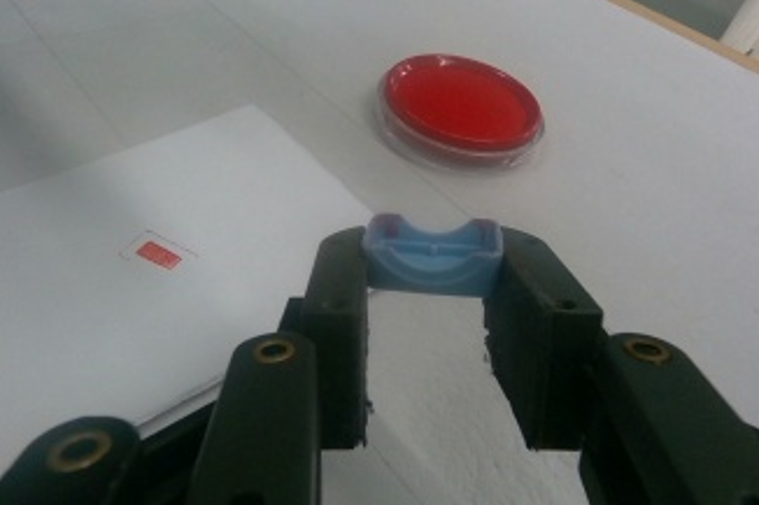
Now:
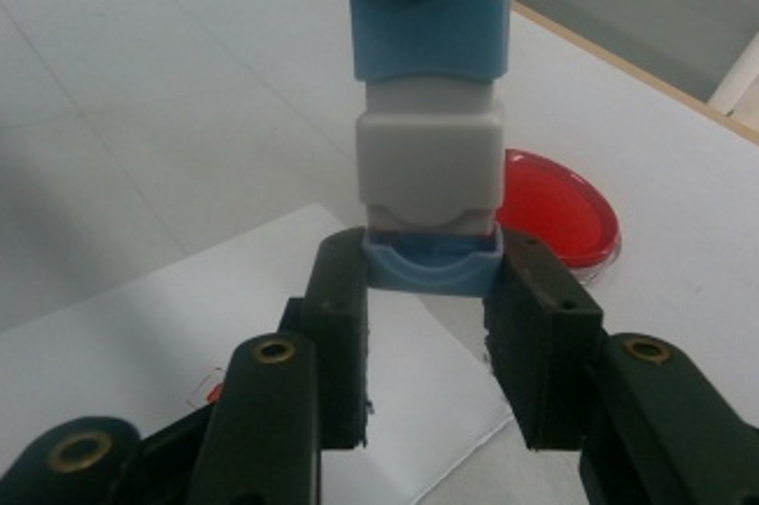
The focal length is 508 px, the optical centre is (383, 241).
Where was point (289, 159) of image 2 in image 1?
[233, 71]
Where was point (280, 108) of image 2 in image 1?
[229, 30]
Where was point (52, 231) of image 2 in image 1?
[9, 130]
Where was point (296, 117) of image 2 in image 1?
[244, 37]
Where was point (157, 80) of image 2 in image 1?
[113, 9]
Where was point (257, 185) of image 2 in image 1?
[199, 92]
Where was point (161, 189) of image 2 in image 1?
[110, 97]
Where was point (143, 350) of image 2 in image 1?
[84, 216]
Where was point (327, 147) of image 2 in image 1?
[270, 61]
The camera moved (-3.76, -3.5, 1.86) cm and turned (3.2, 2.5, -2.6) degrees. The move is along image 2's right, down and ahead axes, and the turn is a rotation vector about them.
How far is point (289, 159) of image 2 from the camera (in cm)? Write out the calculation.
Same point in image 1: (233, 71)
Lens distortion: small
With the camera's turn undone = (233, 71) rotated by (-3.2, -2.5, 2.6) degrees = (219, 93)
Shift in x = 219 - 289 = -70 px
Pixels from centre = 219 - 383 = -164 px
Depth = (focal length · move right - pixels from centre · move ahead) / shift = (508 · (-3.76) - (-164) · 1.86) / (-70) = (-1910.08 - (-305.04)) / (-70) = -1605.04 / (-70) = 22.9 cm
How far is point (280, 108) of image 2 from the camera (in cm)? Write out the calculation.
Same point in image 1: (229, 30)
Lens distortion: small
With the camera's turn undone = (229, 30) rotated by (-3.2, -2.5, 2.6) degrees = (217, 53)
Shift in x = 217 - 280 = -63 px
Pixels from centre = 217 - 383 = -166 px
Depth = (focal length · move right - pixels from centre · move ahead) / shift = (508 · (-3.76) - (-166) · 1.86) / (-63) = (-1910.08 - (-308.76)) / (-63) = -1601.32 / (-63) = 25.4 cm
